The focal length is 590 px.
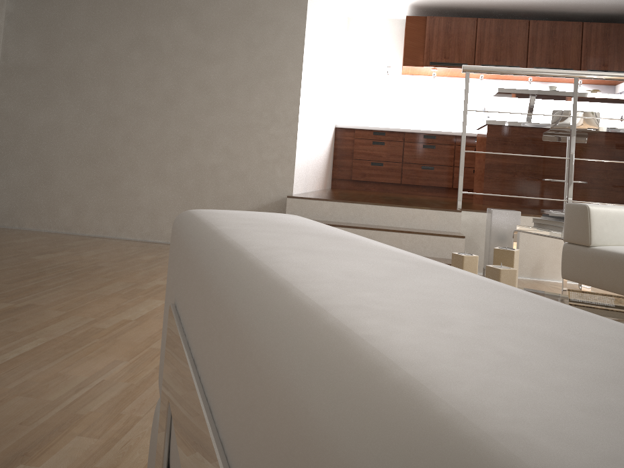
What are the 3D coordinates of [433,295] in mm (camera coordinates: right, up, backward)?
(52, -26, -262)

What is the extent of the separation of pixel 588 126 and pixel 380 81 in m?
3.50

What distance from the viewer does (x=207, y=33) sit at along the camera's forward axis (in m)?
4.38

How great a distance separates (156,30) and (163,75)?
0.37 meters

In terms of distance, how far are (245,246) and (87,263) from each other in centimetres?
334

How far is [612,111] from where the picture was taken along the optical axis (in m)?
7.43

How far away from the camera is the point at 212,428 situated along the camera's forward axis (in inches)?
11.8

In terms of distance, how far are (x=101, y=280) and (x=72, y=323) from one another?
0.80m

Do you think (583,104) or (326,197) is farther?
(583,104)

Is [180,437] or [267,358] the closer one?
[267,358]

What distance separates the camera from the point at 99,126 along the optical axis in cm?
456

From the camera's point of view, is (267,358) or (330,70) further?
(330,70)

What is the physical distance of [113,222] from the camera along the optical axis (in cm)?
461

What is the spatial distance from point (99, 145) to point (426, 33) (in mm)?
4326

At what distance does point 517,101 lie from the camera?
7.56 m

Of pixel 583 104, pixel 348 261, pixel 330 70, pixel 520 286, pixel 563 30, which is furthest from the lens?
pixel 583 104

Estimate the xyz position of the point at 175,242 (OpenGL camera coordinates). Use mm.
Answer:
(-137, -8, -598)

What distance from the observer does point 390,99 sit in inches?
306

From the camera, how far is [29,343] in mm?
2004

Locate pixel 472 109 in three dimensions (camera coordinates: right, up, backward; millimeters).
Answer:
(2119, 1634, -7639)

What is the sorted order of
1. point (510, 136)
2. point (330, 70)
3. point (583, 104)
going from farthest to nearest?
point (583, 104) → point (330, 70) → point (510, 136)

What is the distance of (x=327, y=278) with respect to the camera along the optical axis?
0.29 m

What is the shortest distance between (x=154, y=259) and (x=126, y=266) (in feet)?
1.13
